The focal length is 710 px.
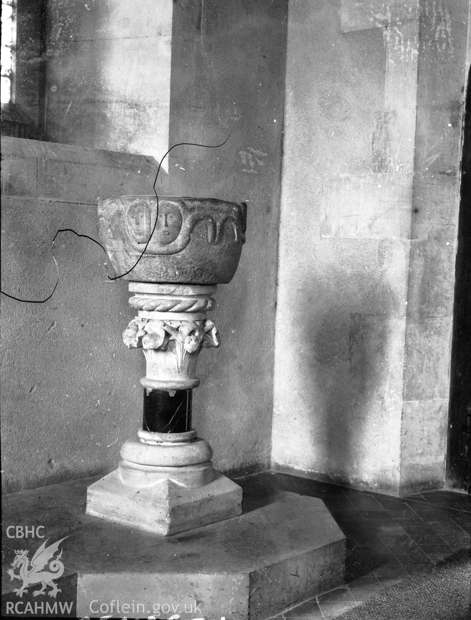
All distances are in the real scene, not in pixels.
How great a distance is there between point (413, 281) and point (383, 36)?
4.13ft

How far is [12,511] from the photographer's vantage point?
2705 mm

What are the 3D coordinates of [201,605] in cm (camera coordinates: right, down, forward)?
(-11, 93, 225)

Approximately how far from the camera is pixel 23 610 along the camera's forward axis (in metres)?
2.11

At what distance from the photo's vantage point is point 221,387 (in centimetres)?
377

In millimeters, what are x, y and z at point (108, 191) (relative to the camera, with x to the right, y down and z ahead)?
(-575, -534, 3225)

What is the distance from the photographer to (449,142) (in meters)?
3.70

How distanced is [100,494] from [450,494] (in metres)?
1.98

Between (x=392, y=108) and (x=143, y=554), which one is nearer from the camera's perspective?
(x=143, y=554)

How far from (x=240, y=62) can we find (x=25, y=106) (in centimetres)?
115

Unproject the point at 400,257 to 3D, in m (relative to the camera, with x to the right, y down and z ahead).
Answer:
(0.84, -0.27, 3.64)

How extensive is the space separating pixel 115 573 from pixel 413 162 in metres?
2.45

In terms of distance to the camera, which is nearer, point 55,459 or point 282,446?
point 55,459

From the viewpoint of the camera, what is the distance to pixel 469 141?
12.1ft

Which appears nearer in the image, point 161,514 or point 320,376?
point 161,514

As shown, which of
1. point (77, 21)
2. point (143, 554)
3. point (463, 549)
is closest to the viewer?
point (143, 554)

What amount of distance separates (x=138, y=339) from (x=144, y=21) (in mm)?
1649

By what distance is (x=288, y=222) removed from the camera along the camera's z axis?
3.99 meters

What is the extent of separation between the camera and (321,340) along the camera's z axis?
154 inches

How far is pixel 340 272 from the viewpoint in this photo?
3.82 metres

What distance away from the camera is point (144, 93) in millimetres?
3420

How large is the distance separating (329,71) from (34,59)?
1.57m

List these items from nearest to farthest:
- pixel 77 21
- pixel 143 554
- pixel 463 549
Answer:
1. pixel 143 554
2. pixel 463 549
3. pixel 77 21
